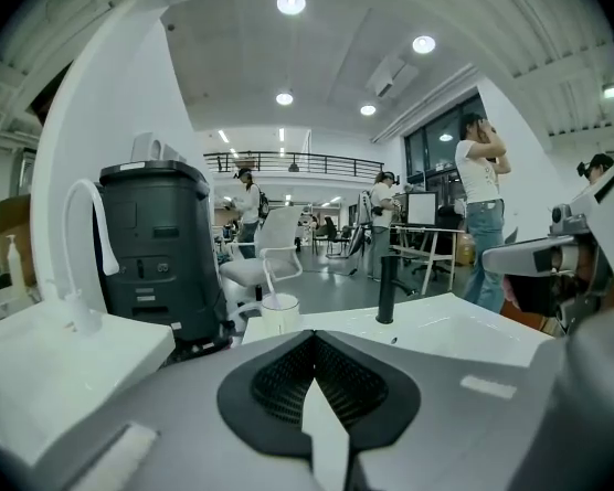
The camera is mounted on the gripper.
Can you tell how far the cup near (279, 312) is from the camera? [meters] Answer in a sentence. From the viewpoint of this photo, the cup near (279, 312) is 0.281 m away.
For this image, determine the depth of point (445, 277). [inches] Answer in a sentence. From where the picture was taken, point (445, 277) is about 80.7 in away.
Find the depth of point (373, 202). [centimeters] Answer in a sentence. From the viewpoint of this photo, point (373, 202) is 193.3 cm away.
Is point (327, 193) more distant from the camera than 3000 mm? yes
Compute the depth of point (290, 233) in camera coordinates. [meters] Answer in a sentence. Measured from the camera, point (290, 233) is 1.183 m away.
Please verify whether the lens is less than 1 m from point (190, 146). no
